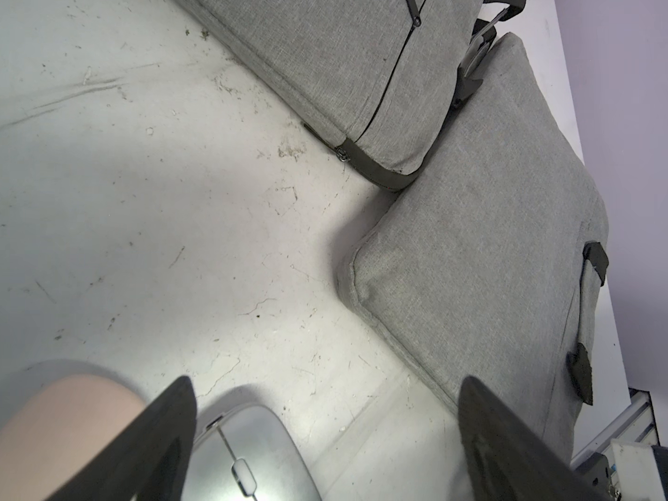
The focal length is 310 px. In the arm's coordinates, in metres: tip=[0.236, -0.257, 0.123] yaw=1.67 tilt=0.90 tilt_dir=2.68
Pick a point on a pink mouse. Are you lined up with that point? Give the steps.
Pink mouse: at (50, 436)
Going straight down, the gripper lands at: (233, 353)
Error right in the image ≈ -0.074 m
Error up in the image ≈ -0.022 m
Image right, in the arm's axes = (cos(yaw), sin(yaw)) = (cos(1.67), sin(1.67)) = (-0.099, 0.995)
Image up, in the arm's axes = (-sin(yaw), cos(yaw)) = (-0.995, -0.099)
Move = error right * image right + error up * image up = -0.074 * (-0.099, 0.995) + (-0.022) * (-0.995, -0.099) = (0.029, -0.071) m
New position = tip + move = (0.236, -0.257) + (0.029, -0.071) = (0.265, -0.328) m
Length of the move = sqrt(0.029^2 + (-0.071)^2) = 0.077 m
Lined up (within 0.02 m)? 0.077 >= 0.02, so no
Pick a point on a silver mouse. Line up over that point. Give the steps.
Silver mouse: at (249, 455)
Going straight down, the gripper lands at: (233, 353)
Error right in the image ≈ 0.007 m
Error up in the image ≈ -0.046 m
Image right, in the arm's axes = (cos(yaw), sin(yaw)) = (cos(1.67), sin(1.67)) = (-0.099, 0.995)
Image up, in the arm's axes = (-sin(yaw), cos(yaw)) = (-0.995, -0.099)
Move = error right * image right + error up * image up = 0.007 * (-0.099, 0.995) + (-0.046) * (-0.995, -0.099) = (0.045, 0.012) m
New position = tip + move = (0.236, -0.257) + (0.045, 0.012) = (0.281, -0.245) m
Length of the move = sqrt(0.045^2 + 0.012^2) = 0.047 m
Lined up before moving (within 0.02 m)? 0.047 >= 0.02, so no
